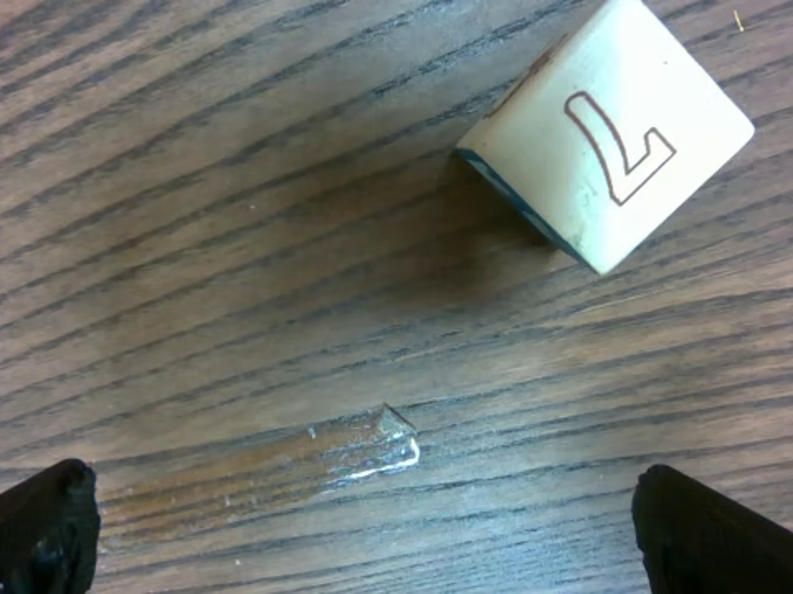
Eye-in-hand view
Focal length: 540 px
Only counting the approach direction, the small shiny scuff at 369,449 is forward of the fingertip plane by 2.9cm.
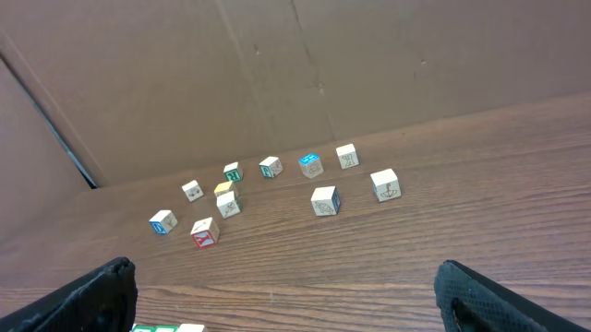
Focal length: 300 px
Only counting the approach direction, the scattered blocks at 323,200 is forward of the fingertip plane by 27.9cm.
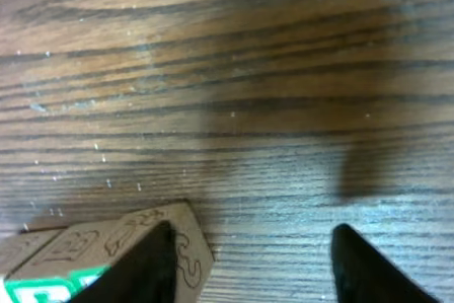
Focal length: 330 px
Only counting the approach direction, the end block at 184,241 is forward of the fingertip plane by 1.4cm.
